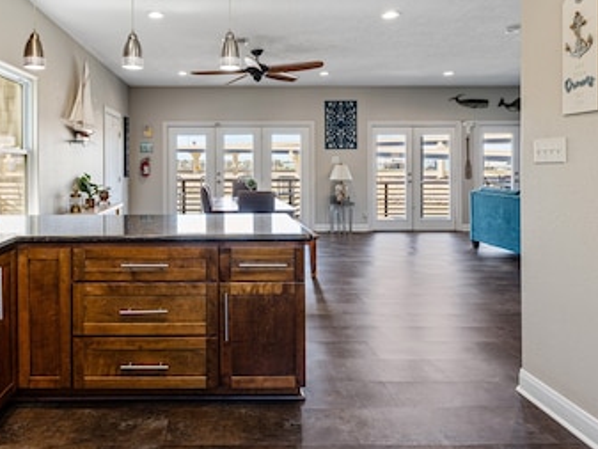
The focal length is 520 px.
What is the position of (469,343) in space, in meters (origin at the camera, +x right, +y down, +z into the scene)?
(1.10, 0.77, 3.74)

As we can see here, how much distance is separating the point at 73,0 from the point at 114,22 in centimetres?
64

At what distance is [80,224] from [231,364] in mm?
1208

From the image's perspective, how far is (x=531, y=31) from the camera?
8.98ft

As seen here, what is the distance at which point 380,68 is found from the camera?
741 cm

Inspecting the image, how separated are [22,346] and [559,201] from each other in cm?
267

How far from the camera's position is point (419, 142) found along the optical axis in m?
9.28

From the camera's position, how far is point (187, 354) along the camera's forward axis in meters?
2.59

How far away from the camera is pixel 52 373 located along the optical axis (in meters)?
2.52

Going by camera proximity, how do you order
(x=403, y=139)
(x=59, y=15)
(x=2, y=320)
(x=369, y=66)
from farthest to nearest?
(x=403, y=139) → (x=369, y=66) → (x=59, y=15) → (x=2, y=320)

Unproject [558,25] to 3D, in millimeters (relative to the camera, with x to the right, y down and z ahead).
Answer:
(1186, -934, 2538)

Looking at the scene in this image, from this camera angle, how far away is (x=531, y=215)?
284 cm

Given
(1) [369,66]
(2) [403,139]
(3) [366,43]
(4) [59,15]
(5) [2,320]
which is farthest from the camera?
(2) [403,139]

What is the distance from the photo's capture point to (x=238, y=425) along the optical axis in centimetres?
249

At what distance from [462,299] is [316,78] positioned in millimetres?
4510

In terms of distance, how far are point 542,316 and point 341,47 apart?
4166mm

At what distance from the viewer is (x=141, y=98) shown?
8.53 metres

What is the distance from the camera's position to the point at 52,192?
462 centimetres

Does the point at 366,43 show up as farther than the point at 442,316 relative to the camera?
Yes

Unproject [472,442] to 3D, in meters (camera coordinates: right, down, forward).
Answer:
(0.73, 0.93, 2.46)

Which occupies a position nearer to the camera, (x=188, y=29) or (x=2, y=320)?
(x=2, y=320)

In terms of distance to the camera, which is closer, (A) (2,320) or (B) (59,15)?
(A) (2,320)

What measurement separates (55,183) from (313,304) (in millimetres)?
2655
